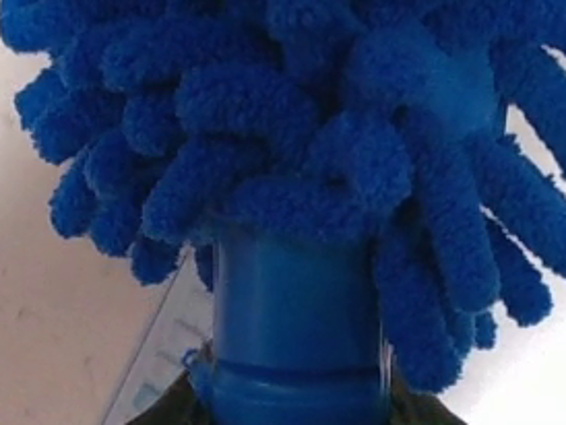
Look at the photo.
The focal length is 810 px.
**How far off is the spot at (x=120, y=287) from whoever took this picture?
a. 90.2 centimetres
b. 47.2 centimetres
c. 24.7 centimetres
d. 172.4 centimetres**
c

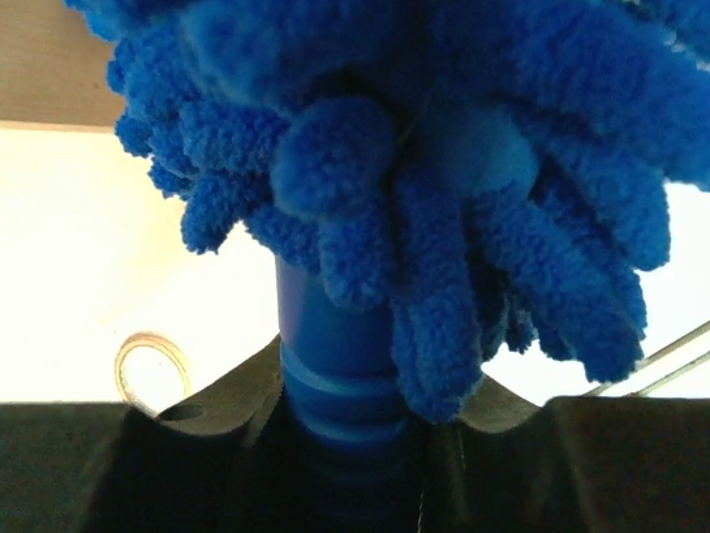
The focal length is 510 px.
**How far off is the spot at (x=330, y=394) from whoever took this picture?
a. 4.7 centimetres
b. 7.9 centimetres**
b

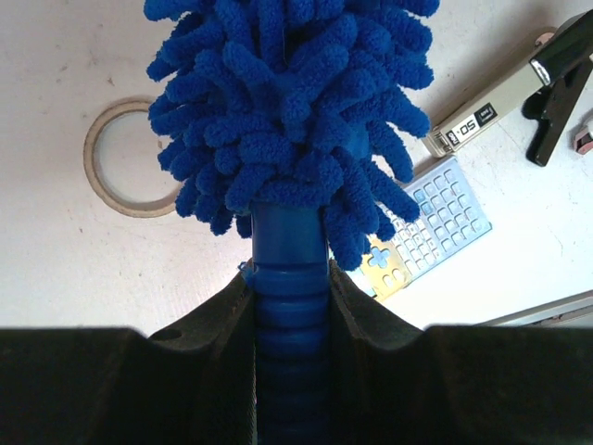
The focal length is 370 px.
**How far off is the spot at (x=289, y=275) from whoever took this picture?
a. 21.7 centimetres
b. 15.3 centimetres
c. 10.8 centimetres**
c

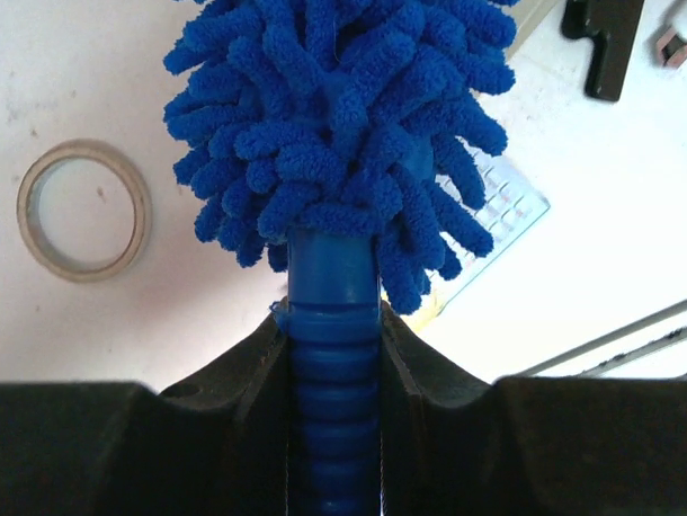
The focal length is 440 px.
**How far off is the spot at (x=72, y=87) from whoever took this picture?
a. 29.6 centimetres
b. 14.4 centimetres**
a

